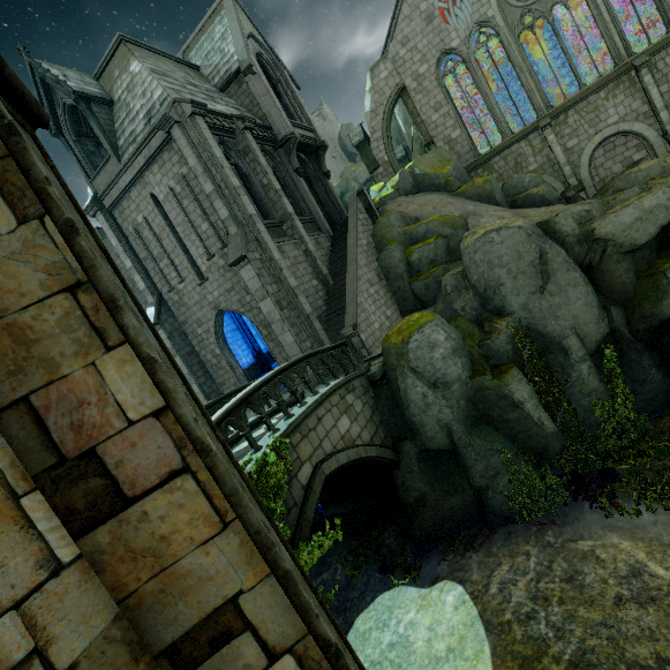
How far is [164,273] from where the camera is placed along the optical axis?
1836 cm

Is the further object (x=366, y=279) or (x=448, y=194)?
(x=448, y=194)

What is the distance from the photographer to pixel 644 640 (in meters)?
7.15

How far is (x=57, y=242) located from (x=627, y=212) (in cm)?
1412

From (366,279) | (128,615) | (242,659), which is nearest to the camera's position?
(128,615)

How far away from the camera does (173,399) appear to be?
2.39 meters

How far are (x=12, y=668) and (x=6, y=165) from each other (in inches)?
108

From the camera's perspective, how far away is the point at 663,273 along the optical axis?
10872 millimetres

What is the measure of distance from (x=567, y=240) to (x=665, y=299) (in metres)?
3.18

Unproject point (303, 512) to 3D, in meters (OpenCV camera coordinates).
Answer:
(-0.66, 3.77, 7.91)

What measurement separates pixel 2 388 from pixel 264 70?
27287 mm

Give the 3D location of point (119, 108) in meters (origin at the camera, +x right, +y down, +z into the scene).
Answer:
(-10.25, -10.77, 17.56)

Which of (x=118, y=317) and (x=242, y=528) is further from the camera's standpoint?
(x=242, y=528)

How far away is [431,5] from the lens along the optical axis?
2284 centimetres

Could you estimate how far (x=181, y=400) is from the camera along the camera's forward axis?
241 cm

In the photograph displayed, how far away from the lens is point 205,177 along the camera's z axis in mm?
14940

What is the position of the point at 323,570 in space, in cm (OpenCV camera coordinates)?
(-42, 884, 1400)

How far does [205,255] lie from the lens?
55.5ft

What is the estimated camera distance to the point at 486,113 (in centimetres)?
5320

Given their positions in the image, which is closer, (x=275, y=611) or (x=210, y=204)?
(x=275, y=611)

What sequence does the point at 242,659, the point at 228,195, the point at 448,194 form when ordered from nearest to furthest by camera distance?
the point at 242,659, the point at 228,195, the point at 448,194

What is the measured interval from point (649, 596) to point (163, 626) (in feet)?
33.6

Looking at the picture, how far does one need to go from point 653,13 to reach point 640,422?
110 feet
